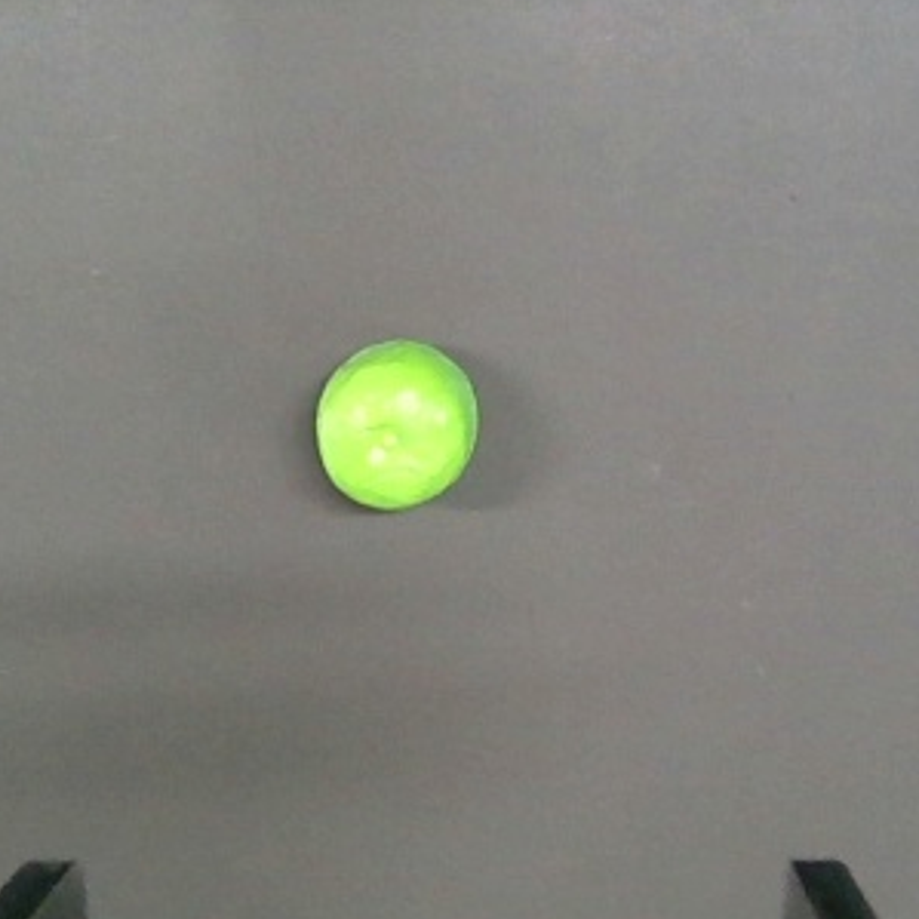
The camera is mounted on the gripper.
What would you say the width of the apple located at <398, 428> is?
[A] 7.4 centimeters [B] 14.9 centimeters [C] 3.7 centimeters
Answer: A
